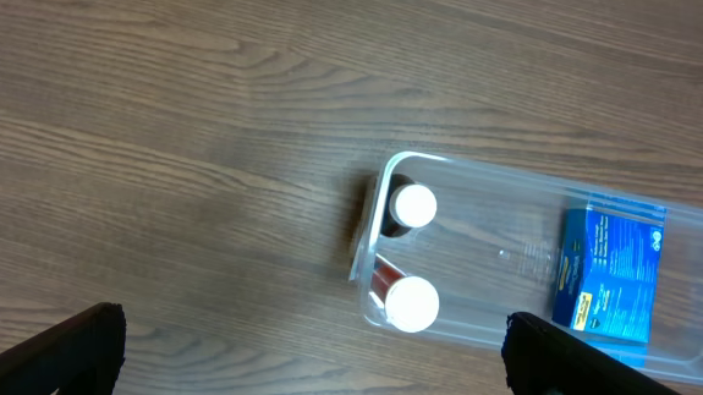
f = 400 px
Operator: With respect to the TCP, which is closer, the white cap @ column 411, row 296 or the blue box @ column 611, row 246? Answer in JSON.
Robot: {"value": "white cap"}
